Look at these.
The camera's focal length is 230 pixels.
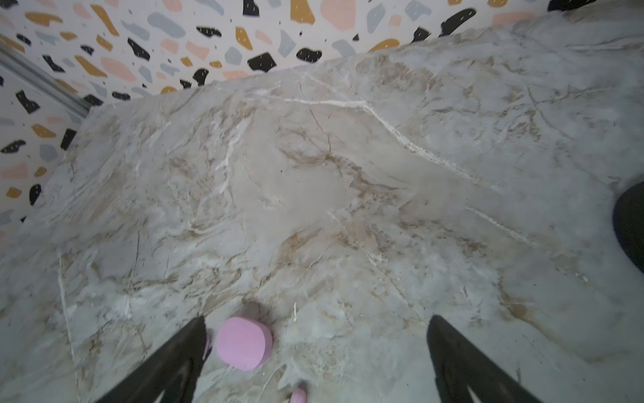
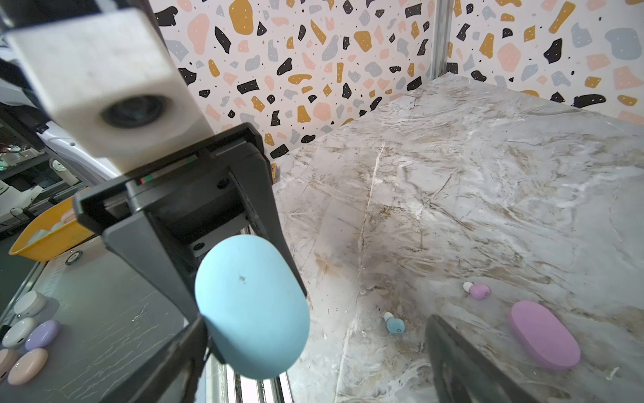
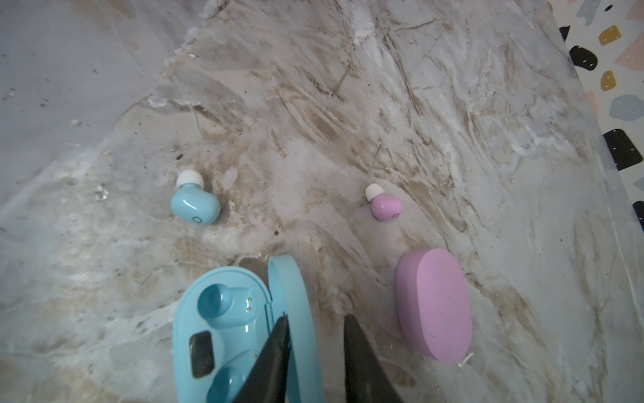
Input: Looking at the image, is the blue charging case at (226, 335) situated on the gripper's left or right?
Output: Left
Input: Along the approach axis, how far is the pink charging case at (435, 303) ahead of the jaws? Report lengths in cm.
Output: 2.8 cm
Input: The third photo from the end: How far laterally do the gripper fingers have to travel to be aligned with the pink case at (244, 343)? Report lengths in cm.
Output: Left: 7.2 cm
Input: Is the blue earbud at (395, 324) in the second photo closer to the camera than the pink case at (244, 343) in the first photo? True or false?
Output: False
